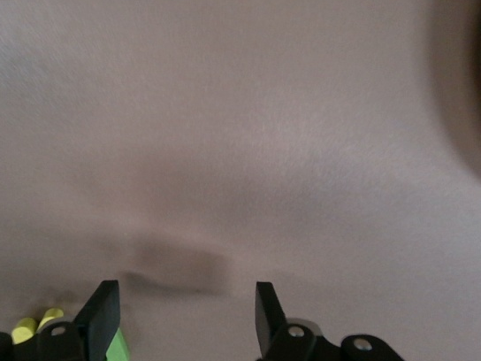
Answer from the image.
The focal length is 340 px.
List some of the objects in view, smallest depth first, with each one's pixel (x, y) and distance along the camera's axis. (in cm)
- yellow plastic object: [25, 329], 15.6 cm
- yellow plastic object: [50, 314], 16.1 cm

